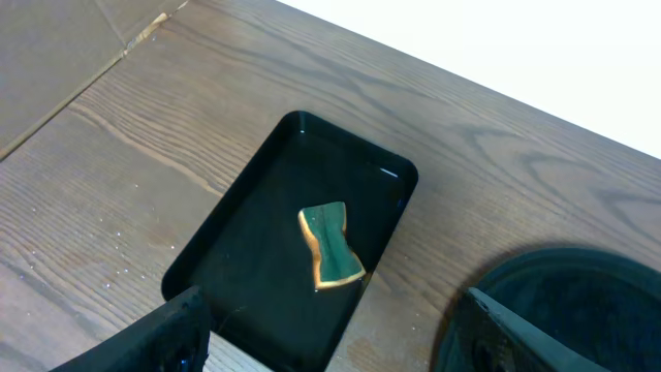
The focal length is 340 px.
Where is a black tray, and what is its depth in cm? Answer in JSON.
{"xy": [315, 165], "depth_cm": 44.6}
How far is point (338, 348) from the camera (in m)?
0.35
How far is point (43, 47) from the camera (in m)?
0.43
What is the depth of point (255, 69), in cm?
52.0
